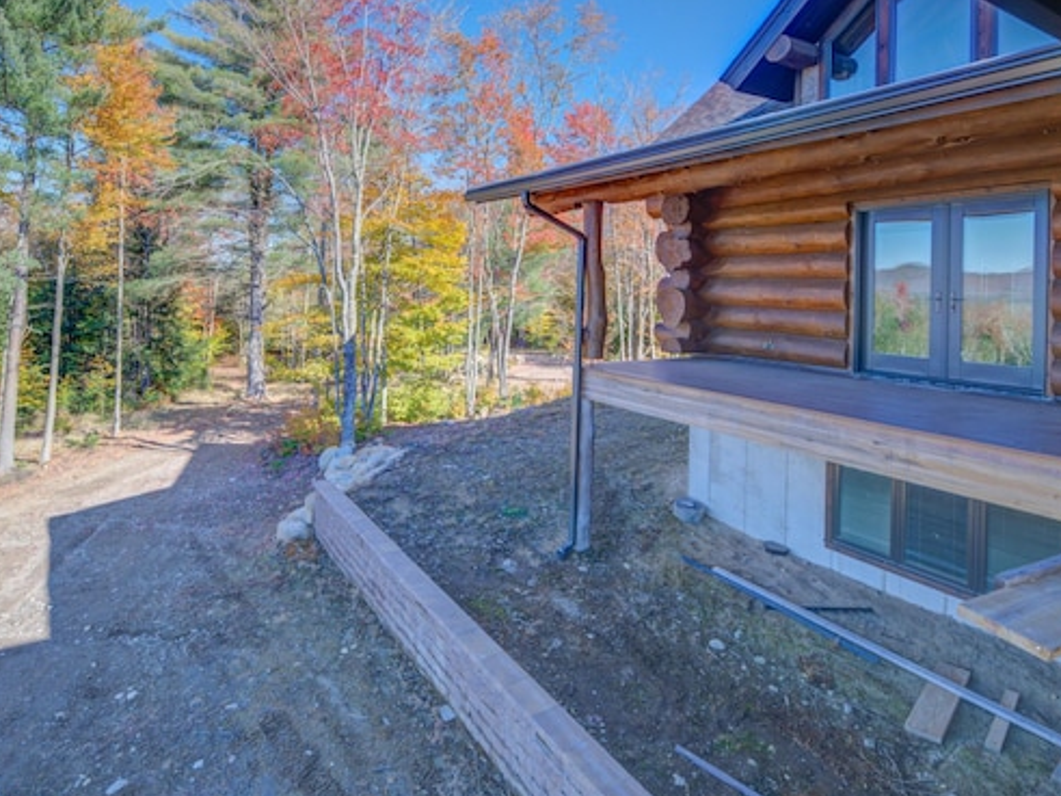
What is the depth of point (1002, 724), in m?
3.363
